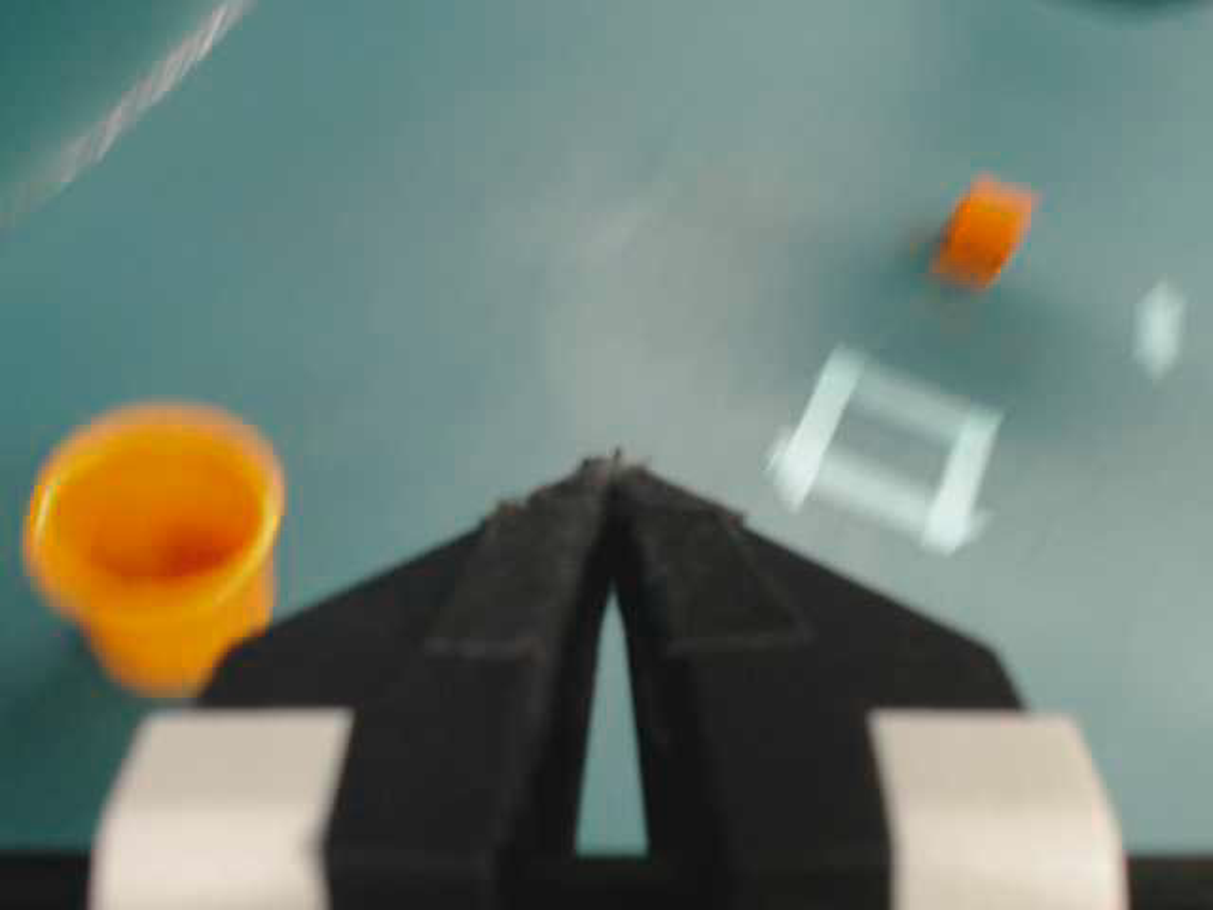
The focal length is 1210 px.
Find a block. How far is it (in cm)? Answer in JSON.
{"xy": [984, 230], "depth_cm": 48.2}
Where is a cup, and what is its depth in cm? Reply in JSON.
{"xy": [158, 541], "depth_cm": 36.2}
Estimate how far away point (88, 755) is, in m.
0.331
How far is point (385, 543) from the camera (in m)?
0.383
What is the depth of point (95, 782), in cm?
32.7
